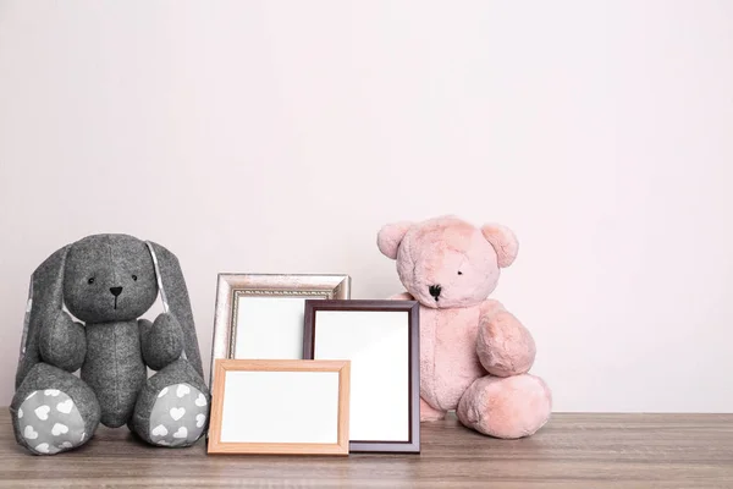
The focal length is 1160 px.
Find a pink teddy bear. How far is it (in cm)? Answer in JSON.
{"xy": [468, 327], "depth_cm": 163.8}
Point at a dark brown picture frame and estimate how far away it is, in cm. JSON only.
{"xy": [412, 364], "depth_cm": 153.3}
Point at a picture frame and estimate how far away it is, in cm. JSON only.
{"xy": [373, 367], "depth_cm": 153.8}
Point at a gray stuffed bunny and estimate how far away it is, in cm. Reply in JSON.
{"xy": [108, 350], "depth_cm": 149.8}
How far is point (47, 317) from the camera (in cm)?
147.0
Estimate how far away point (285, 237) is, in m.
1.928
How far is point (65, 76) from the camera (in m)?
1.952
